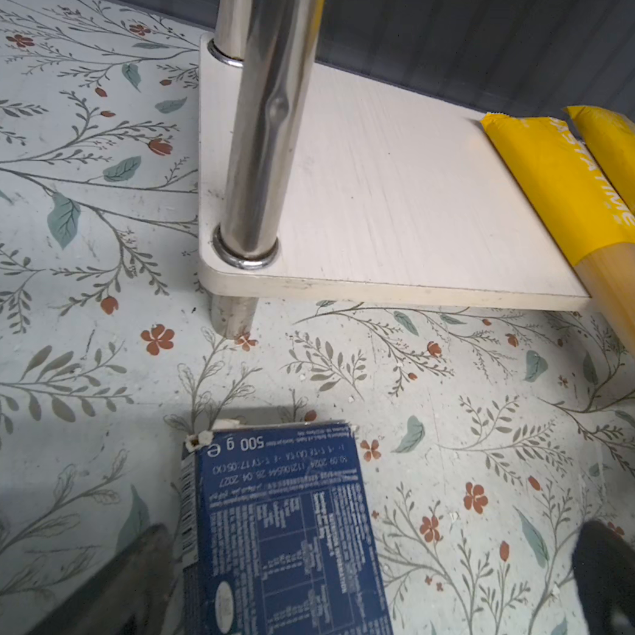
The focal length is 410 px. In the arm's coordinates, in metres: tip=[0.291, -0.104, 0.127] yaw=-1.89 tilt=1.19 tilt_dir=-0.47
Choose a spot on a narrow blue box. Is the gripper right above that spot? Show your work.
Narrow blue box: pixel (290, 573)
Where the gripper would land: (295, 591)
Offset right in the image ≈ -0.003 m
Offset up in the image ≈ 0.005 m
Image right, in the arm's axes = (cos(yaw), sin(yaw)) = (cos(-1.89), sin(-1.89)) = (-0.314, -0.949)
Image up, in the arm's axes = (-sin(yaw), cos(yaw)) = (0.949, -0.314)
Move = offset right * image right + offset up * image up = -0.003 * (-0.314, -0.949) + 0.005 * (0.949, -0.314) = (0.006, 0.001) m
New position = tip + move = (0.291, -0.104) + (0.006, 0.001) = (0.297, -0.103) m
Distance to move = sqrt(0.006^2 + 0.001^2) = 0.006 m
Lined up (within 0.02 m)? 0.006 < 0.02, so yes
